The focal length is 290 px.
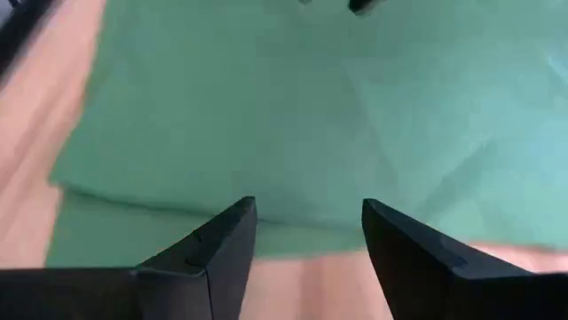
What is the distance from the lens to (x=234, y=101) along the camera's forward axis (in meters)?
0.15

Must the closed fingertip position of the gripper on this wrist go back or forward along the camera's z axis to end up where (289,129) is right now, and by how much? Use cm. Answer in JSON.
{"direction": "forward", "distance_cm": 3.6}

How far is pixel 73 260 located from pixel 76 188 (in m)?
0.03

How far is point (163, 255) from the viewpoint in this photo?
62 mm

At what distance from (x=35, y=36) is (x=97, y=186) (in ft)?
0.34

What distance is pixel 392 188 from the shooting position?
13.9 centimetres

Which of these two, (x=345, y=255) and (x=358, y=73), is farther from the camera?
(x=358, y=73)

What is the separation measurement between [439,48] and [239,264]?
0.606 feet

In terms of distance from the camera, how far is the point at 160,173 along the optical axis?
125 millimetres

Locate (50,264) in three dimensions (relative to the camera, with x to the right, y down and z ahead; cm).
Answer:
(-8.9, 3.9, 10.8)

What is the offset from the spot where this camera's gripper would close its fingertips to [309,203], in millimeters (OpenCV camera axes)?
(1, 0, 21)

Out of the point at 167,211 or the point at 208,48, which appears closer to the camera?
the point at 167,211

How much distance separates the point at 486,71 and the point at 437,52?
33 millimetres

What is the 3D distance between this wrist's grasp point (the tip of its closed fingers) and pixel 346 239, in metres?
0.03

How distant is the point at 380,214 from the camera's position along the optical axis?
0.291ft

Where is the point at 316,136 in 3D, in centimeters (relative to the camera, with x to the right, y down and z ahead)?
(1.6, -1.2, 14.5)

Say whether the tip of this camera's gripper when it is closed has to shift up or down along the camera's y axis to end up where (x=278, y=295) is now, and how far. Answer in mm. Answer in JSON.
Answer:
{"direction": "down", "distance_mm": 35}

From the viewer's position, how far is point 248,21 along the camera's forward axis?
0.17 m

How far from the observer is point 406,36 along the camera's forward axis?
186 millimetres

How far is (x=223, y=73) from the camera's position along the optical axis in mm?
155

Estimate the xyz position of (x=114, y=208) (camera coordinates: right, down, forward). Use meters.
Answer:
(-0.070, 0.019, 0.117)

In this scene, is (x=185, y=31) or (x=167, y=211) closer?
(x=167, y=211)

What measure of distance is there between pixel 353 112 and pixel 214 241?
11.1 cm

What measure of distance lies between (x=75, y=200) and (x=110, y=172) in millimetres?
17

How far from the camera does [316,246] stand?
12.3 cm
